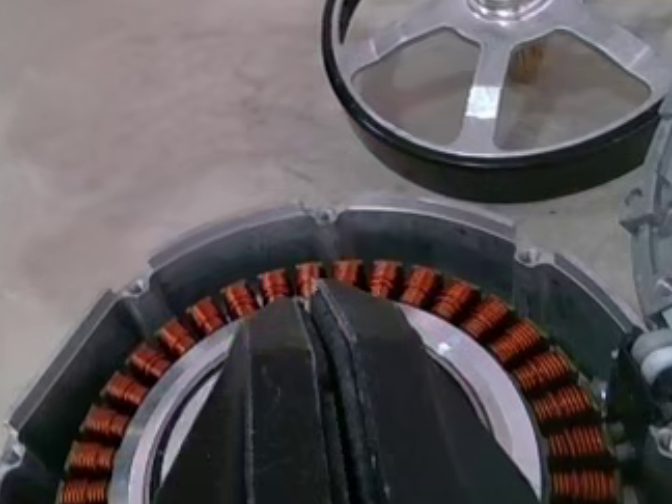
closer: point x=480, y=127 or point x=88, y=90 - point x=480, y=127
measured depth of point x=5, y=235 - 21 cm
direct distance point x=92, y=395–point x=513, y=158 - 9 cm
point x=513, y=158-point x=92, y=395 closer to camera - point x=92, y=395
sensor-to-point x=21, y=189 distance - 22 cm
